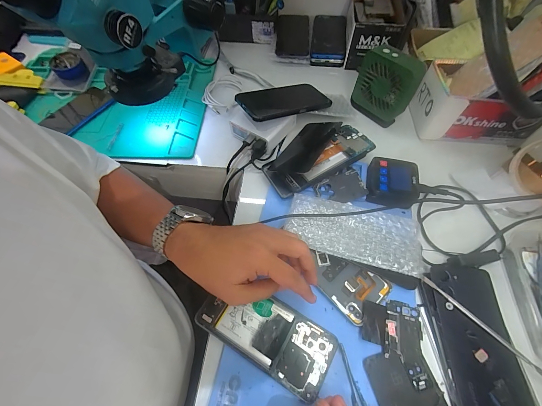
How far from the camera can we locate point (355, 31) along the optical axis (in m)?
0.487

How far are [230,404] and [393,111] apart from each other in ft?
1.625

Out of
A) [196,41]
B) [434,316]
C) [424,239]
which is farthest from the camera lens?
[196,41]

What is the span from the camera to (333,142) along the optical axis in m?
0.415

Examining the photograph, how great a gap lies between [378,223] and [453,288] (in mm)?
118

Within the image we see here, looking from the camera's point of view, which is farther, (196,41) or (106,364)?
(196,41)

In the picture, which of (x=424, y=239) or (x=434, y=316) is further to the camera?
(x=424, y=239)

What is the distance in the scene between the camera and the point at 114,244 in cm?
28.4

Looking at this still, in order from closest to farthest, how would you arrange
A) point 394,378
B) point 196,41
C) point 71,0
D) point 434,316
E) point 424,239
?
point 71,0
point 394,378
point 434,316
point 424,239
point 196,41

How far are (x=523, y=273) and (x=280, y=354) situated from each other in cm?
32.5

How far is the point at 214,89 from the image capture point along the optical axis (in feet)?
1.728

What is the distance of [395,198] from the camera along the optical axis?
36.5cm

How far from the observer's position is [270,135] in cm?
42.4

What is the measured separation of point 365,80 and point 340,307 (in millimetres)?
380

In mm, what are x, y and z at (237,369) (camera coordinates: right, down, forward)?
(-38, 189, 283)

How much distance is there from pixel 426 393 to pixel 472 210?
263 millimetres

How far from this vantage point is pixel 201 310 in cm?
30.2

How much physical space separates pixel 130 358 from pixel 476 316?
1.313 feet

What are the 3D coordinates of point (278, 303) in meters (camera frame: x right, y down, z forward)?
(0.010, 0.125, 0.311)

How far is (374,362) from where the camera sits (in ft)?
0.929

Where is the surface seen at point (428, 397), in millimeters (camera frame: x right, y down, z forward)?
(168, 208, 268)

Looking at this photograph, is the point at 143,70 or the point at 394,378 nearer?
the point at 394,378

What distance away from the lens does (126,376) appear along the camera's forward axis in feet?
0.865
